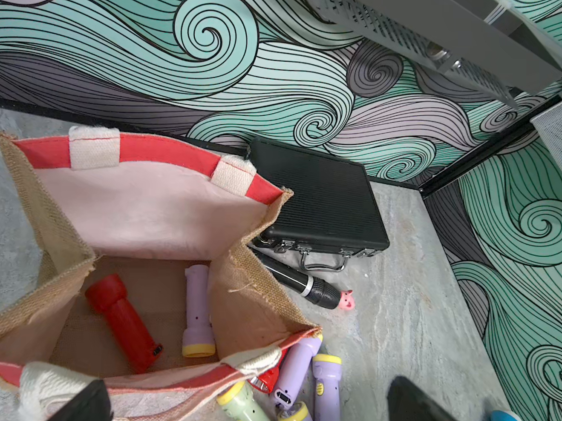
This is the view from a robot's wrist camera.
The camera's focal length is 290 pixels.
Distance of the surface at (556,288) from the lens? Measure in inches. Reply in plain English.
The camera sees the surface at (556,288) at a depth of 27.5 inches.
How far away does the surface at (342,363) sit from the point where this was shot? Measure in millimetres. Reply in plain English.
From the viewpoint of this photo, the surface at (342,363) is 514 millimetres away.
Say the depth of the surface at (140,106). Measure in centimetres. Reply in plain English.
The surface at (140,106) lies at roughly 51.4 centimetres from the camera.
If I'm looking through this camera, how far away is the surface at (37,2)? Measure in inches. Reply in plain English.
The distance from the camera to the surface at (37,2) is 14.1 inches.
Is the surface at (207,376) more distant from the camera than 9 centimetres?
yep
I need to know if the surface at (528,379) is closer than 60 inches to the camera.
yep
